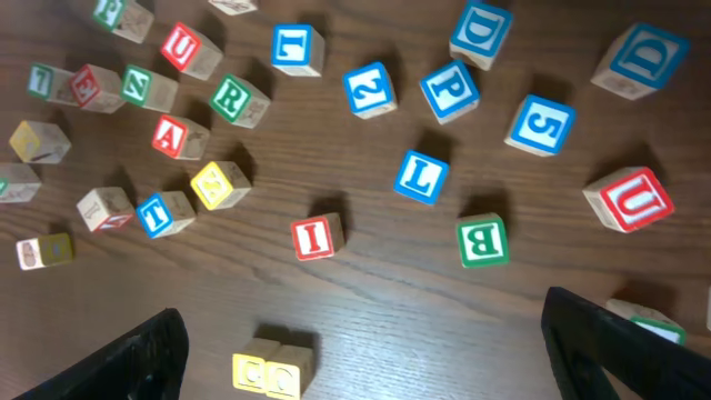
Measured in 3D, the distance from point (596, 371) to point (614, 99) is 9 in.
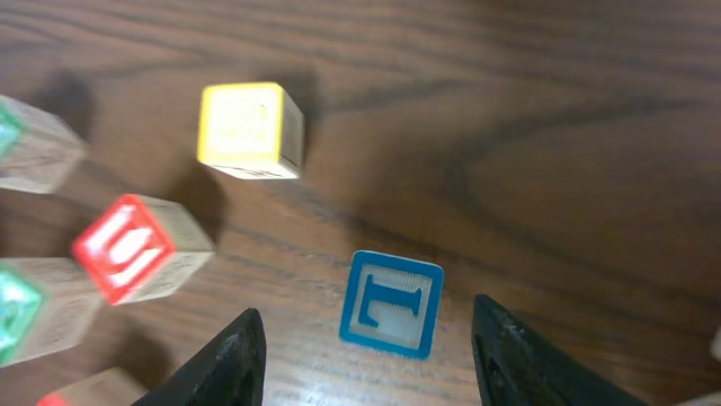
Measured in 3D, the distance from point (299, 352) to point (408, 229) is 3 in.
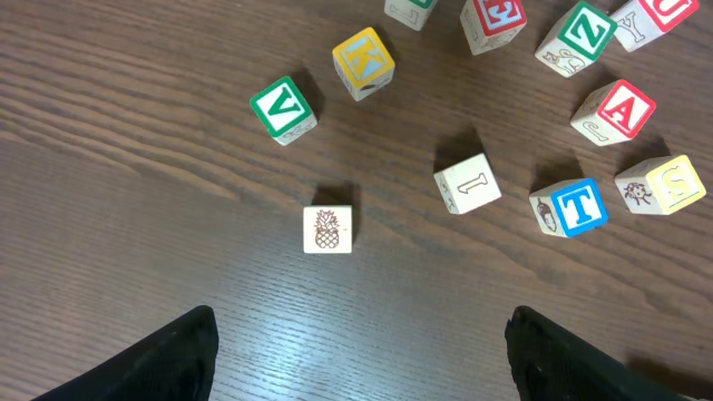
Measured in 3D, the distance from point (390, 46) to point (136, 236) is 9 in.
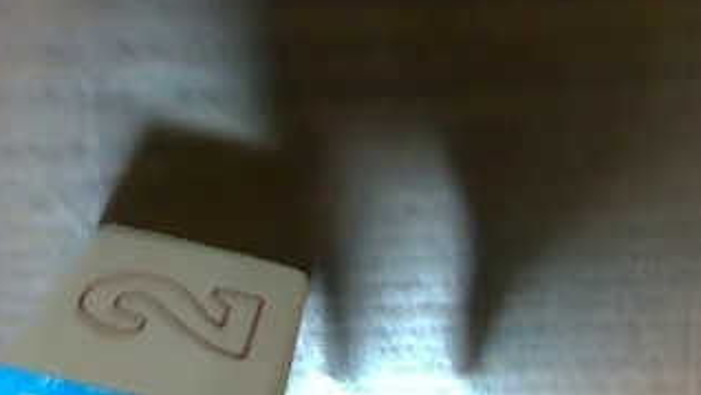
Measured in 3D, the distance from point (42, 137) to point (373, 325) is 2 in.
